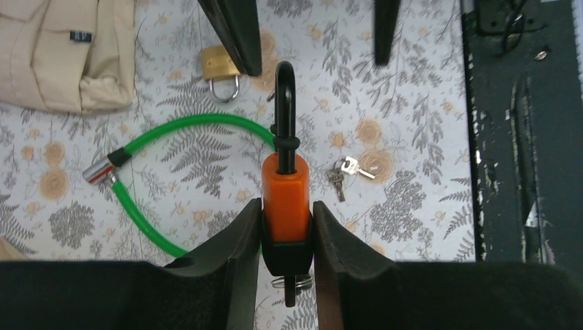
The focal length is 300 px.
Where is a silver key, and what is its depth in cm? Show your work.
Pixel: (350, 168)
Edges: (343, 162), (374, 177)
Span in pixels = √((374 − 343)² + (177 − 162)²) = 34 px
Real span ≈ 4.1 cm
Distance = focal length × real span ÷ span in pixels = 300 × 4.1 ÷ 34 = 36.2 cm
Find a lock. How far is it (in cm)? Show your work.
Pixel: (219, 69)
Edges: (209, 47), (232, 99)
Span in pixels = √((232 − 209)² + (99 − 47)²) = 57 px
Real span ≈ 6.9 cm
Distance = focal length × real span ÷ span in pixels = 300 × 6.9 ÷ 57 = 36.3 cm
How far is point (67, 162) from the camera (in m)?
0.38
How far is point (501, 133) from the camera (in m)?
0.34
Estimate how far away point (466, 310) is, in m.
0.03
